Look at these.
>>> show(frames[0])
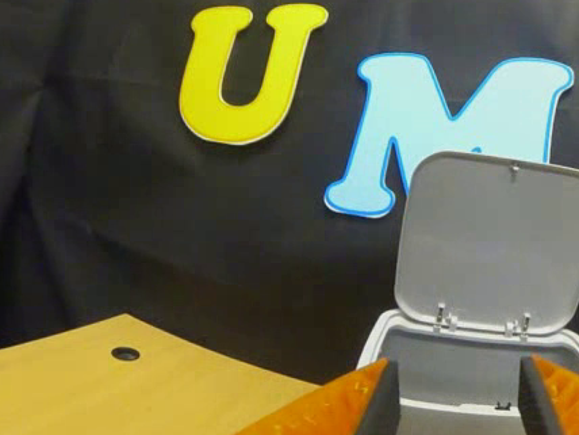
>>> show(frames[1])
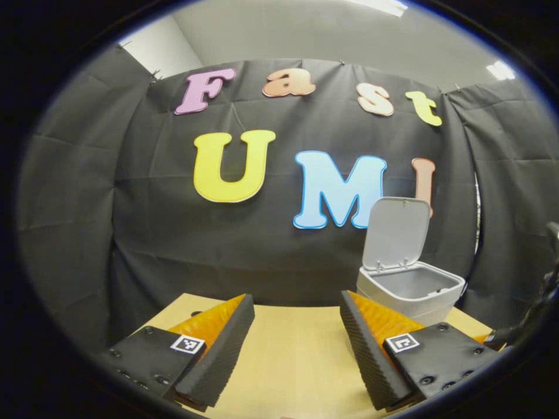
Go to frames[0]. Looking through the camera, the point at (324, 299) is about 725 mm away.
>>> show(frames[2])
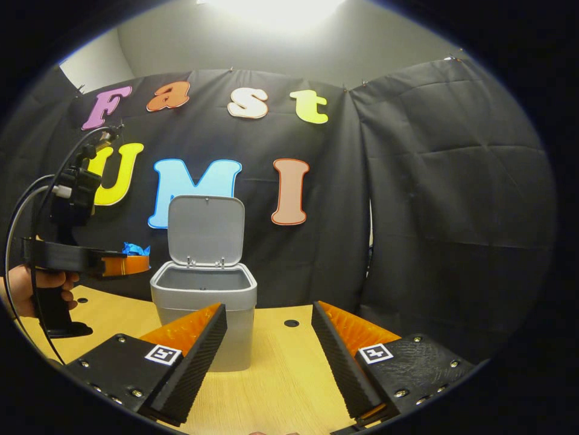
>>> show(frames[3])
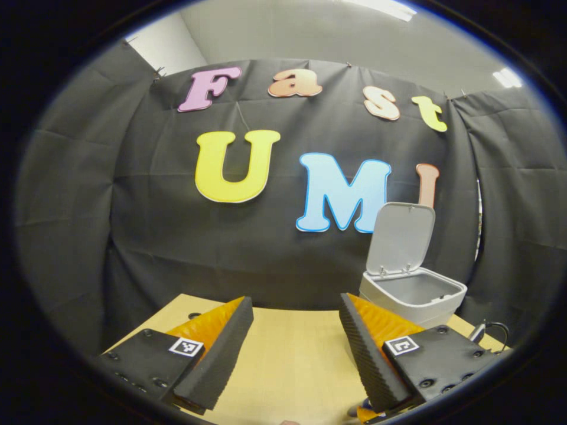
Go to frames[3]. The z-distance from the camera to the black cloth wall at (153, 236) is 641 mm.
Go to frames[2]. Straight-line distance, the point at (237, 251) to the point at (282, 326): 366 mm.
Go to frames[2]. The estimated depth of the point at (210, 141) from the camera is 669 mm.
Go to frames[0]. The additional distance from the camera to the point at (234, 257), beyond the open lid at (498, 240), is 417 mm.
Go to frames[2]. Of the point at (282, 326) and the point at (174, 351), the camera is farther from the point at (282, 326).
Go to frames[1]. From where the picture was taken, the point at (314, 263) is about 683 mm away.
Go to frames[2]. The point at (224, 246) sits 460 mm from the camera.
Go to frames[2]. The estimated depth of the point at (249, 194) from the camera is 708 mm.
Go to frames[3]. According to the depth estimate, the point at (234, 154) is 652 mm from the camera.
